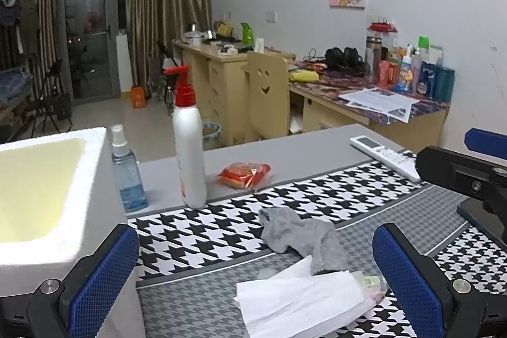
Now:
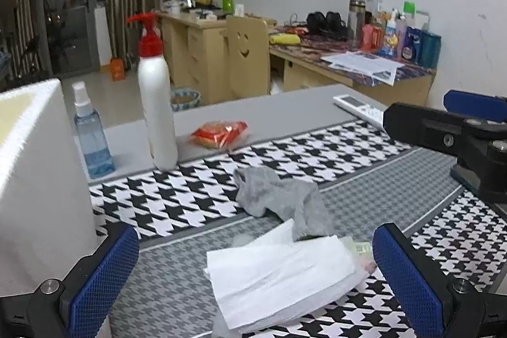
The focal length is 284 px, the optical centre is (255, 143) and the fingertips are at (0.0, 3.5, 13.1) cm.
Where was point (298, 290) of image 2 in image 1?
[314, 316]
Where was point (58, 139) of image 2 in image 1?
[106, 183]
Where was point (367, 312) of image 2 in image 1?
[373, 336]
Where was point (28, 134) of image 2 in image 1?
[91, 185]
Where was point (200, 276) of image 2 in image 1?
[229, 303]
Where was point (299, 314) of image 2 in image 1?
[315, 336]
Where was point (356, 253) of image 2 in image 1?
[365, 285]
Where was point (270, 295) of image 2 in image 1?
[290, 320]
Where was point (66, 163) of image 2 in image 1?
[113, 204]
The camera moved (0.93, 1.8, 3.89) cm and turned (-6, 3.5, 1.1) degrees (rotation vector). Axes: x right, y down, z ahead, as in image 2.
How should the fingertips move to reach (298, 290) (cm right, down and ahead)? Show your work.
Match in image 1: (314, 316)
Lens distortion: too large to triangulate
Depth by eye: about 19.0 cm
Right of the camera: about 3.2 cm
Down from the camera: about 11.0 cm
Offset = (right, down, depth) - fingertips = (3.2, 11.0, 19.0) - (0.0, 3.5, 13.1) = (3.2, 7.5, 5.9) cm
Between the fingers? no
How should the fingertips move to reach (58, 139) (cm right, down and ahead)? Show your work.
Match in image 1: (106, 183)
Lens distortion: too large to triangulate
Depth by eye: about 18.3 cm
Right of the camera: about -15.4 cm
Down from the camera: about -0.3 cm
Offset = (right, down, depth) - fingertips = (-15.4, -0.3, 18.3) - (0.0, 3.5, 13.1) = (-15.4, -3.8, 5.2) cm
Between the fingers? no
